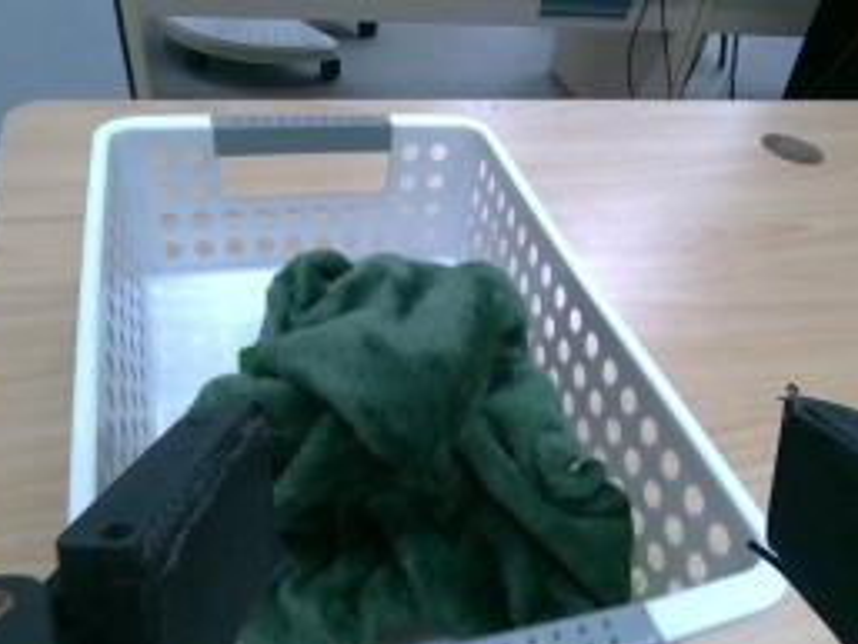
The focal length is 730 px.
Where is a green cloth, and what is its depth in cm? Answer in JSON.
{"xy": [459, 528], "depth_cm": 23.3}
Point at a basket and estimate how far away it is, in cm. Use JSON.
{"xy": [188, 241], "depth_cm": 33.8}
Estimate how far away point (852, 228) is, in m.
0.482
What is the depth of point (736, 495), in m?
0.201
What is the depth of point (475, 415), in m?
0.212
